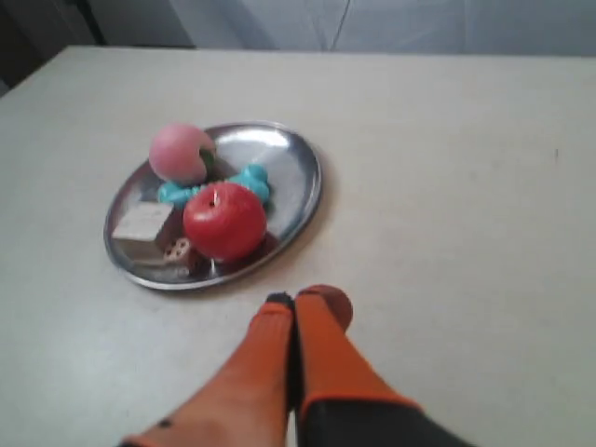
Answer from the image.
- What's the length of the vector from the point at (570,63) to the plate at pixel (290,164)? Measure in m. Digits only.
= 0.364
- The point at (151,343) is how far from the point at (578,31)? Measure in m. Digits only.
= 0.663
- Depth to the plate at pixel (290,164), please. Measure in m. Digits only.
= 0.557
